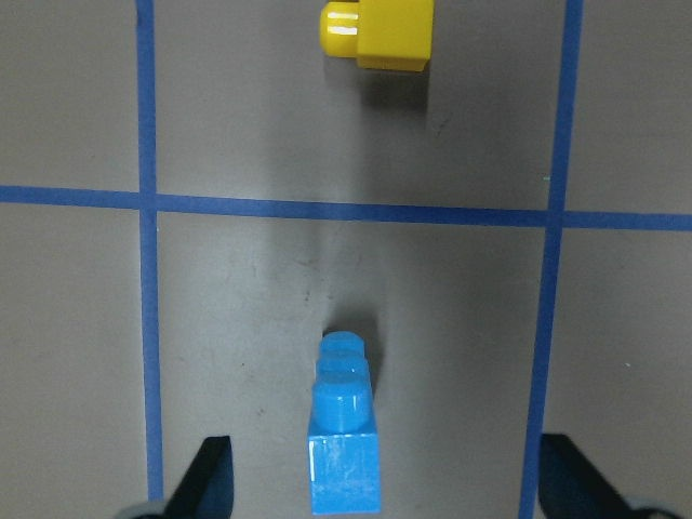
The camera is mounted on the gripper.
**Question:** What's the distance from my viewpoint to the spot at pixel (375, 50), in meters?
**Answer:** About 0.238 meters

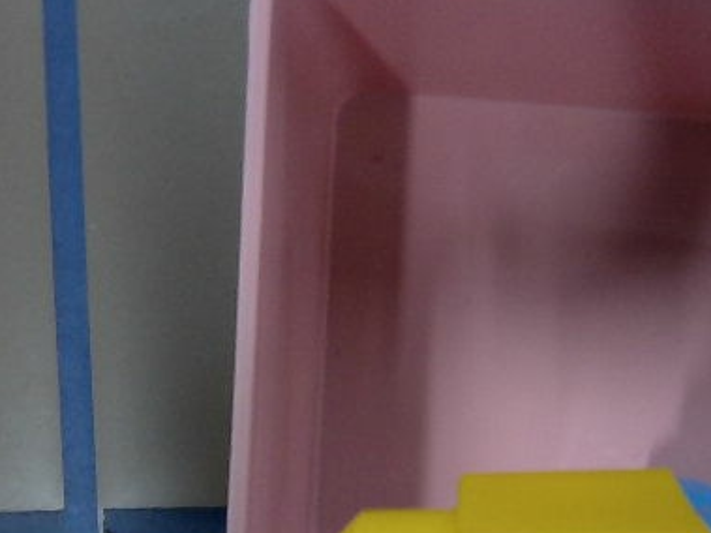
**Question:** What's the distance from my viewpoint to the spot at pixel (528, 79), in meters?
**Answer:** About 0.258 meters

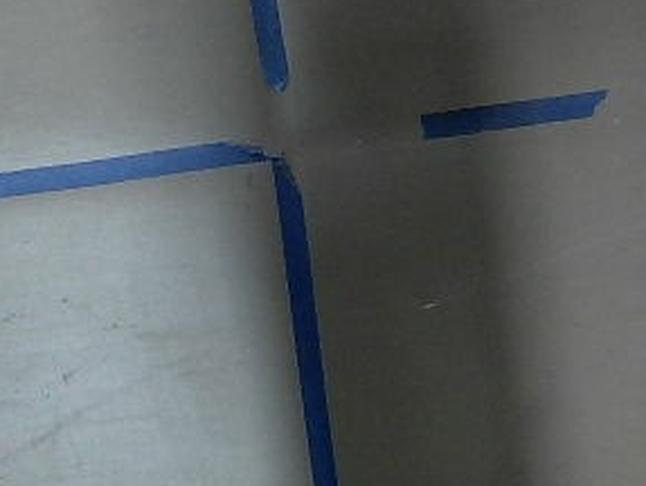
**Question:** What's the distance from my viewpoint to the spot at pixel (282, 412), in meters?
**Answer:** About 0.444 meters

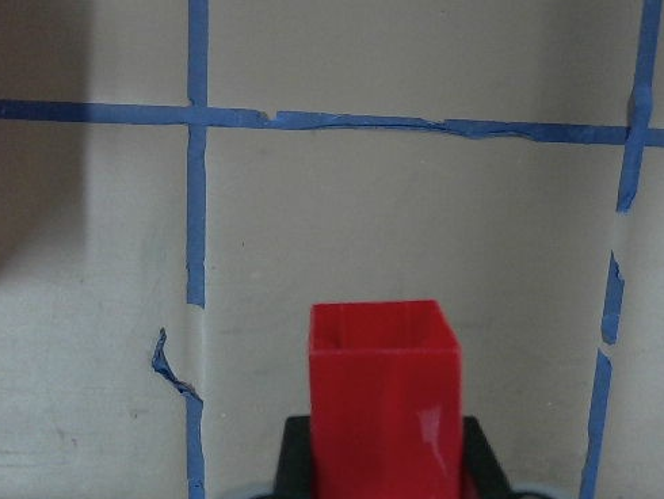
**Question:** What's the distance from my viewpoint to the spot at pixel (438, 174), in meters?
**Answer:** About 0.341 meters

